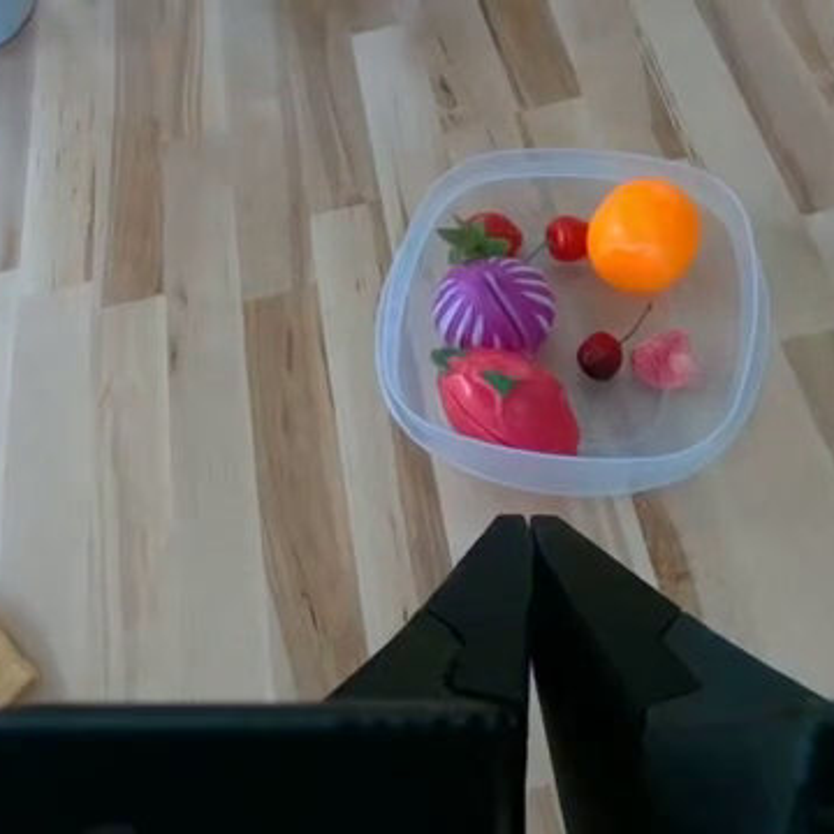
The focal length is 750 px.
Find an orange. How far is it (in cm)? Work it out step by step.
Position in the image: (642, 232)
Opposite edges: (617, 289), (670, 183)
Size in pixels = √((670 - 617)² + (289 - 183)²) = 119 px
True size ≈ 5.6 cm
Depth = focal length × true size / size in pixels = 750 × 5.6 / 119 = 35.3 cm
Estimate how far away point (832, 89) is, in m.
0.432
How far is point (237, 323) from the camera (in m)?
0.411
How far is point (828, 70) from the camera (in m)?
0.438
